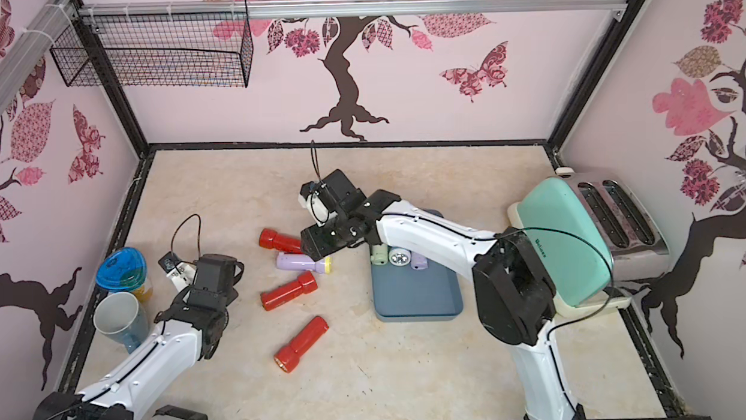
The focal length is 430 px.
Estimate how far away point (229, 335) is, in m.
0.898
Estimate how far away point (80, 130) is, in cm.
98.7
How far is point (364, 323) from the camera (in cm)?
90.8
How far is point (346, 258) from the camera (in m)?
0.996
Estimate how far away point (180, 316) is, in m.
0.629
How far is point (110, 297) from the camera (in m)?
0.836
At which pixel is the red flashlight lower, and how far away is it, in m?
(286, 360), 0.822 m
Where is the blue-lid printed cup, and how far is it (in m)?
(123, 269), 0.879 m
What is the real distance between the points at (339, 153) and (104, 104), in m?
0.617
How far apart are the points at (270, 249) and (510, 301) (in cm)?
59.8
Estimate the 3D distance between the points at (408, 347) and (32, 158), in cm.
81.7
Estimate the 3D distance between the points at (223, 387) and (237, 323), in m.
0.125
